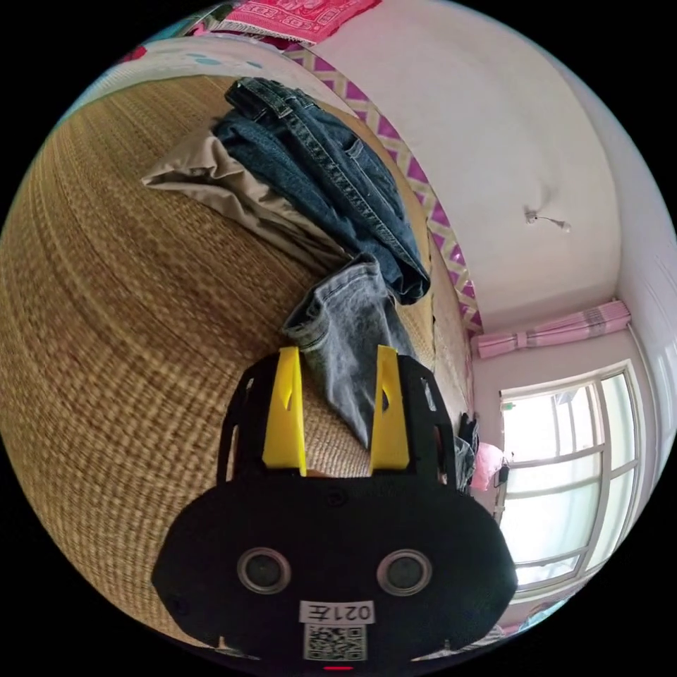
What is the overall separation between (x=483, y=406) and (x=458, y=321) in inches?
37.39

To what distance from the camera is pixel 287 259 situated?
0.634 feet

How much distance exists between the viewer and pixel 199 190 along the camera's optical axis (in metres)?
0.116

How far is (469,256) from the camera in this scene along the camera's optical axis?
4.801 ft

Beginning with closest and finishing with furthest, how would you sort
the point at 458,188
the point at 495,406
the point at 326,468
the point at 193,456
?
the point at 193,456
the point at 326,468
the point at 458,188
the point at 495,406

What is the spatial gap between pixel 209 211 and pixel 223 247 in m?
0.042

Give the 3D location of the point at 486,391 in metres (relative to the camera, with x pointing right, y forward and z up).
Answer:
(1.466, 1.652, -0.483)

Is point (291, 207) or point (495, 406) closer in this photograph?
point (291, 207)

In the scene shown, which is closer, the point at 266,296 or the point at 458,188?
the point at 266,296

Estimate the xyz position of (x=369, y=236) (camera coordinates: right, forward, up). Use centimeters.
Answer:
(3.5, 22.0, 12.9)

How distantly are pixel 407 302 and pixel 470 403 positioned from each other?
1409mm

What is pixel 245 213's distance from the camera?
0.148 m

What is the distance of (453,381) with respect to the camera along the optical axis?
31.10 inches

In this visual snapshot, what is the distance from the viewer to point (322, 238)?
19.3 cm

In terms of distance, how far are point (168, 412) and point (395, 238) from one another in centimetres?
28.5

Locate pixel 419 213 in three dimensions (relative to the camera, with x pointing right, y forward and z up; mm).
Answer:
(524, 1092, 859)

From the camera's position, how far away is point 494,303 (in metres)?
1.702

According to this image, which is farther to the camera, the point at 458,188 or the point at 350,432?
the point at 458,188

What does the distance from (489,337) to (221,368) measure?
7.780 feet

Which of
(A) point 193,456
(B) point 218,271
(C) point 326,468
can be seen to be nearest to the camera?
(A) point 193,456

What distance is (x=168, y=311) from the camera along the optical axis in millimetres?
104

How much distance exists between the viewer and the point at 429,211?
1.292 meters

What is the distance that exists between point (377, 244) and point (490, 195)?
1.709 meters
